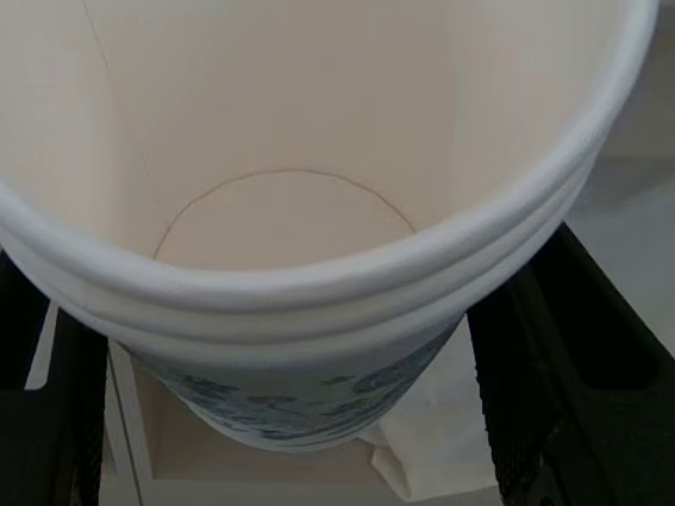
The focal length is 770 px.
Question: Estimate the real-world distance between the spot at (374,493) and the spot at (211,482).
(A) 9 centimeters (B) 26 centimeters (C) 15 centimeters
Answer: C

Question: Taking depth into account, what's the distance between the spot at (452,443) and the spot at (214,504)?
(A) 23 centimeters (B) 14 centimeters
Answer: A

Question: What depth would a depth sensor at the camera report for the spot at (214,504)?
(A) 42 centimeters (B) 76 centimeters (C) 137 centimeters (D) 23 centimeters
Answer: B

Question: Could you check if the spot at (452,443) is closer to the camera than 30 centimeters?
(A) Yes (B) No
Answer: B

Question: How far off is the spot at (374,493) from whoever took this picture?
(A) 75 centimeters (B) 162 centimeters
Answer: A

